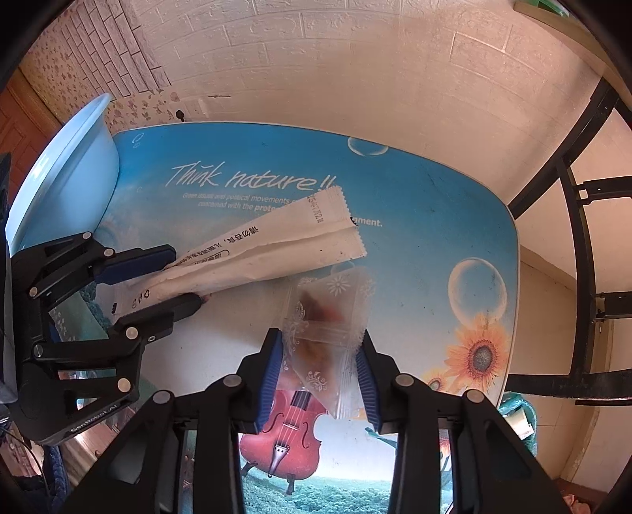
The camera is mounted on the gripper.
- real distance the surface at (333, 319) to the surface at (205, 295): 8.6 centimetres.
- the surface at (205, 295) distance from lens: 14.0 centimetres.
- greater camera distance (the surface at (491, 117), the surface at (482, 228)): The surface at (491, 117).
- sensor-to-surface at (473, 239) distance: 14.4 centimetres.
